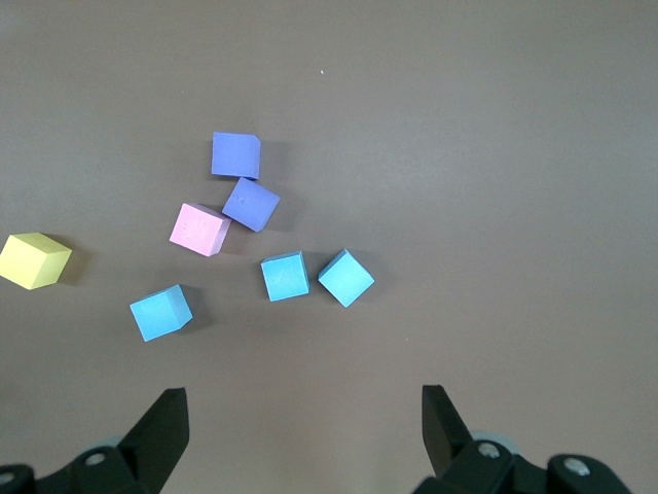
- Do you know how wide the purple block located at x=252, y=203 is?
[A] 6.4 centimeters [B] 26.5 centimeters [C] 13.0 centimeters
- A
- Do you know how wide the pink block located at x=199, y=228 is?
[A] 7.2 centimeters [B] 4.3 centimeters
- A
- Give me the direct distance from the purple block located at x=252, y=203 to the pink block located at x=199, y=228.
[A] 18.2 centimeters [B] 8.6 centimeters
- B
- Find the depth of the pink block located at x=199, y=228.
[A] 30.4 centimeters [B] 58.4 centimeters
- B
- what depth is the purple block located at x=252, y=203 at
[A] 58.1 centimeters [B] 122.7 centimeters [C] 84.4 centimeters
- A
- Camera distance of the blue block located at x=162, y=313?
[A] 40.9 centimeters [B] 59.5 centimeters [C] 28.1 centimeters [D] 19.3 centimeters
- B
